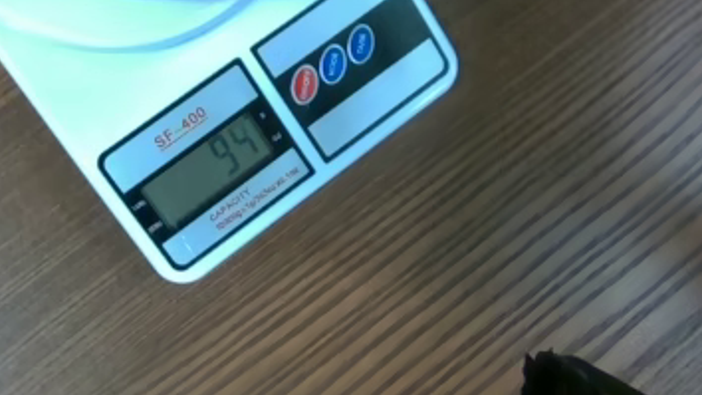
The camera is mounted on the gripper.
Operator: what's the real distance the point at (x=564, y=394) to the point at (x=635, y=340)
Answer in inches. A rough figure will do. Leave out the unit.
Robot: 10
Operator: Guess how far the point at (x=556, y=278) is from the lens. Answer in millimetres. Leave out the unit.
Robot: 314
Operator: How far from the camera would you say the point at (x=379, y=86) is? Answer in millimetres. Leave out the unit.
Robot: 267
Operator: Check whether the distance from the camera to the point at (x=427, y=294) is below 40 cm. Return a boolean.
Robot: true
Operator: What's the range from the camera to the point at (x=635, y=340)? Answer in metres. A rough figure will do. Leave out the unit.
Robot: 0.33
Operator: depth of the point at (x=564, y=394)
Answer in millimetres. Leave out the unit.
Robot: 98
